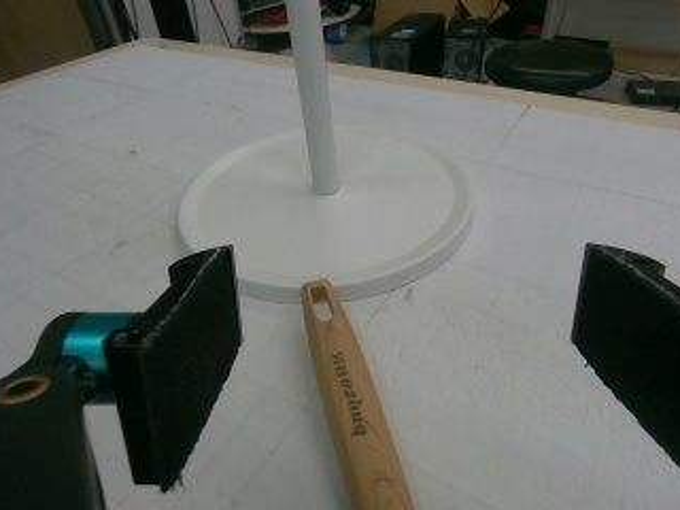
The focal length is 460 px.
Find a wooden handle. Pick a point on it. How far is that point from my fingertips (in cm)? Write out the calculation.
Where the fingertips would meet: pixel (395, 281), depth ≈ 11.2 cm
Wooden handle: pixel (358, 423), depth ≈ 18.1 cm
Ahead = object depth − fingertip depth = 18.1 − 11.2 = 6.9 cm
Right of the fingertips ≈ -0.9 cm
Down from the fingertips ≈ 6.0 cm
Distance = √(ahead² + right² + down²) = √(6.9² + (-0.9)² + 6.0²) = 9.2 cm
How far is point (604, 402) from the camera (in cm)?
20.5
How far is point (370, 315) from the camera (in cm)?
25.2
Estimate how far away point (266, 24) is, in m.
2.785
